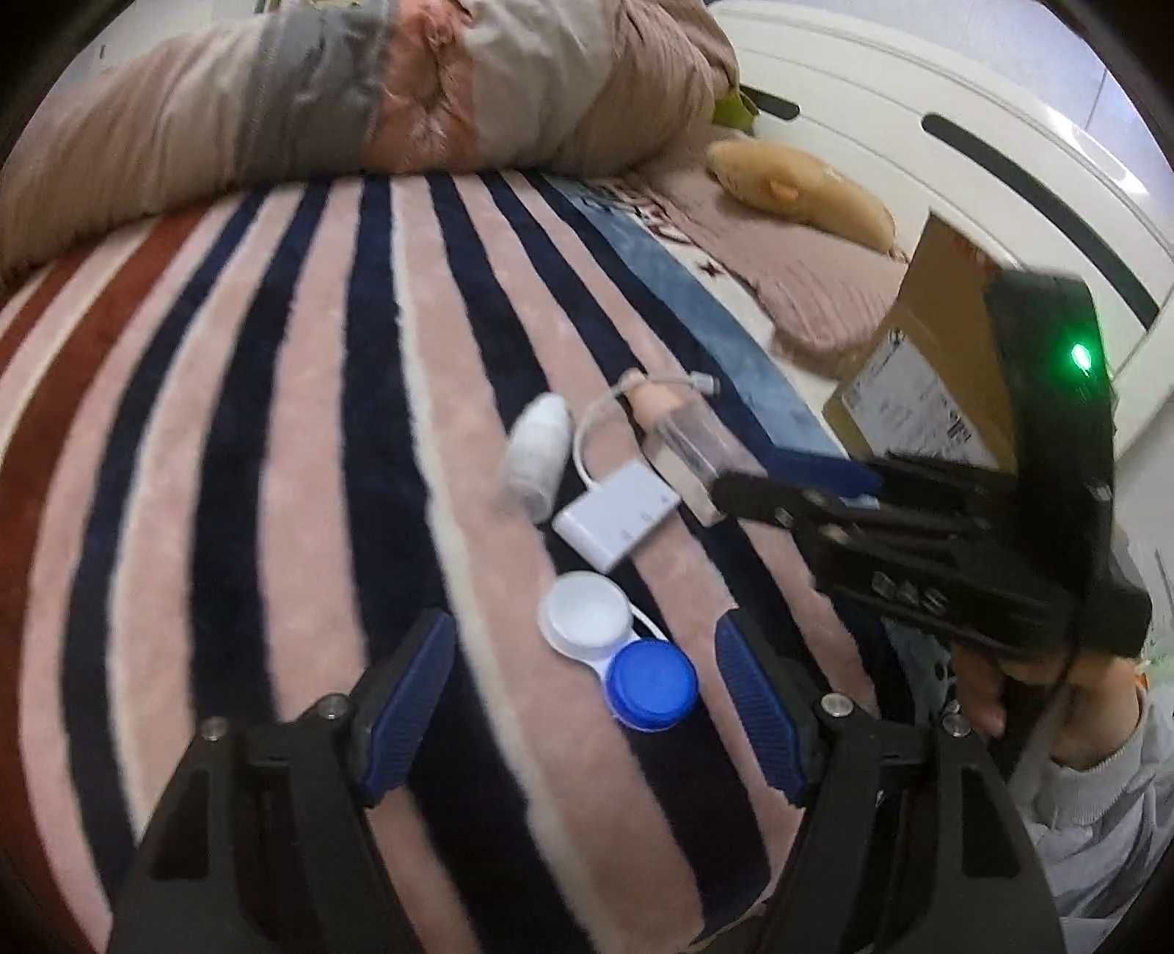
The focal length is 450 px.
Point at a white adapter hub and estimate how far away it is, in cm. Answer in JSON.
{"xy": [616, 525], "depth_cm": 17.3}
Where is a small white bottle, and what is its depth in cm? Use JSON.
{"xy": [539, 455], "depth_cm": 17.5}
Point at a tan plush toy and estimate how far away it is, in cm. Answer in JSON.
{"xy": [800, 191], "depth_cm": 36.9}
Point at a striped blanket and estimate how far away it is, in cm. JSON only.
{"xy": [308, 455], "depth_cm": 15.9}
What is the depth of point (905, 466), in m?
0.162
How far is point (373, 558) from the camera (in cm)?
14.5
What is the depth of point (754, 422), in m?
0.266
